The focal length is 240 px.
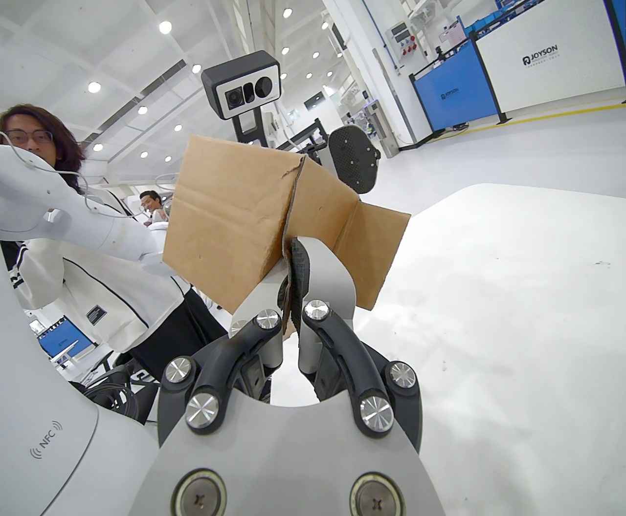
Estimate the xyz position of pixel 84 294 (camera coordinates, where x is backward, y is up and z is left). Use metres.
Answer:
(-0.645, -0.095, 0.567)

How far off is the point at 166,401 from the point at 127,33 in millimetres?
5071

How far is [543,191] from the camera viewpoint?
1.265 ft

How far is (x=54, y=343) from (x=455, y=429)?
12.314ft

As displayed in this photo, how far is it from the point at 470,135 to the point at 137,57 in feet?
16.793

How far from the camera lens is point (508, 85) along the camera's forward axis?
2.403 m

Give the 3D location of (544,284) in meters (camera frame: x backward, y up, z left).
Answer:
(-0.260, -0.029, -0.303)

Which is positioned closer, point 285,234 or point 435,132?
point 285,234

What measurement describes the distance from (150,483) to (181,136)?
6.956m

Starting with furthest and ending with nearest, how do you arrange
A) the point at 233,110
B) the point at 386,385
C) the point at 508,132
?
1. the point at 508,132
2. the point at 233,110
3. the point at 386,385

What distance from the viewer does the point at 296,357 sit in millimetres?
422

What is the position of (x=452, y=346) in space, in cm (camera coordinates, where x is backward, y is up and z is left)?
(-27.2, -10.4, -18.9)

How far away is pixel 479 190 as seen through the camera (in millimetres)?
512

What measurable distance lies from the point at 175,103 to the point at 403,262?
612.9cm

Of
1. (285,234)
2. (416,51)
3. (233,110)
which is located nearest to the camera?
(285,234)

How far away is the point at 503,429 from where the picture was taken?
0.184m

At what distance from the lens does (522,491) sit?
148mm

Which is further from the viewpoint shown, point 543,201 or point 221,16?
point 221,16

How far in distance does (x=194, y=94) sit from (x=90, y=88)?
1914 millimetres

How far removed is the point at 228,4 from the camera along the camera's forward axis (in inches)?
137.18

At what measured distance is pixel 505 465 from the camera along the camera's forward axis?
166 millimetres

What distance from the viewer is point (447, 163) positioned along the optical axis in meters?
2.594

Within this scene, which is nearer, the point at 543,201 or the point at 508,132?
the point at 543,201
